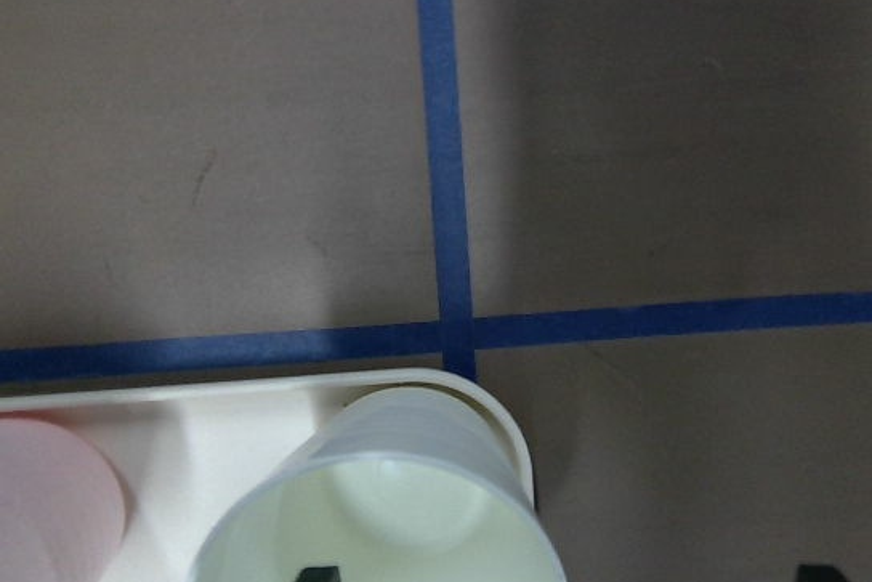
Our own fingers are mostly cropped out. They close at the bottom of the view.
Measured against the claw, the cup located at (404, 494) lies left.
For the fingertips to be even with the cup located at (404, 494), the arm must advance 7.1 cm.
